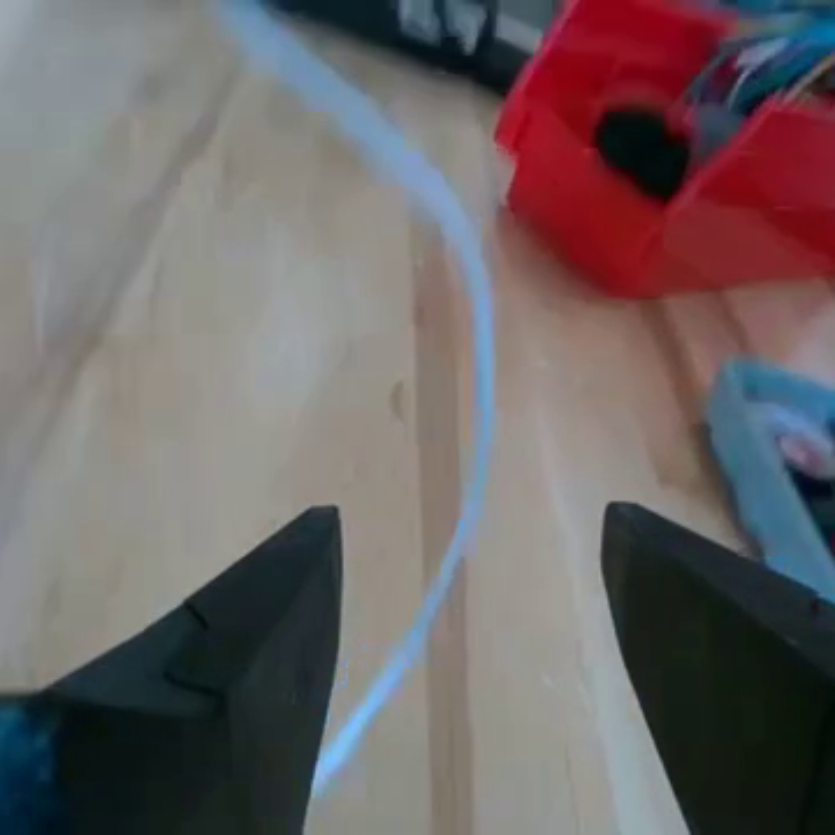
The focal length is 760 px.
<question>The gripper must shift which way to line up with the red bin near (829, 172), left or right?
(A) left
(B) right</question>
<answer>B</answer>
<question>gripper cam: up or down to line up with the red bin near (829, 172)?
(A) up
(B) down</question>
<answer>A</answer>
<question>What is the remaining forward travel for the fingers to reach the red bin near (829, 172)?
(A) 82 mm
(B) 143 mm
(C) 249 mm</question>
<answer>C</answer>
